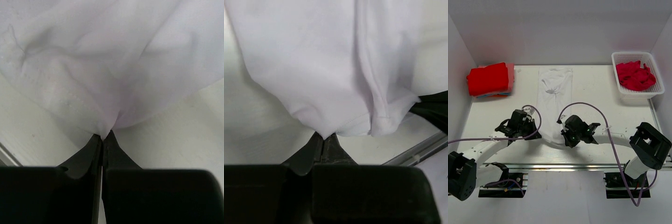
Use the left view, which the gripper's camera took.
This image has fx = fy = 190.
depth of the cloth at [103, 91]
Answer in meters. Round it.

Estimated at 0.15 meters.

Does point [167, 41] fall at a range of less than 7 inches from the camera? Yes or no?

yes

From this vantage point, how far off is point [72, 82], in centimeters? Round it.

Close to 14 centimeters.

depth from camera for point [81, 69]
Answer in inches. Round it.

About 6 inches from the camera.

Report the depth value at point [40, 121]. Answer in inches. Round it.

That's 7 inches.

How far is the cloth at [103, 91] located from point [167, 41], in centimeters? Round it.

Approximately 6 centimeters.

